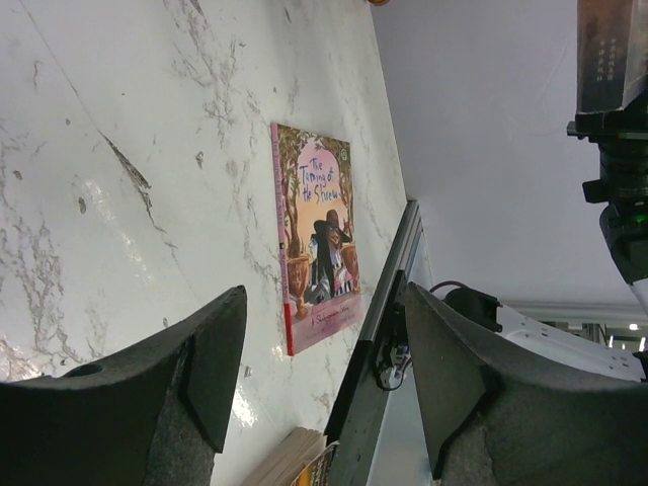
> What is the depth value of the book seen at (314, 181)?
[1] 19.0 cm
[2] 9.5 cm
[3] 4.7 cm
[4] 37.9 cm
[4] 37.9 cm
> Left or right: where is the book seen at (314, 181) relative to the jaws?
[1] left
[2] right
[1] left
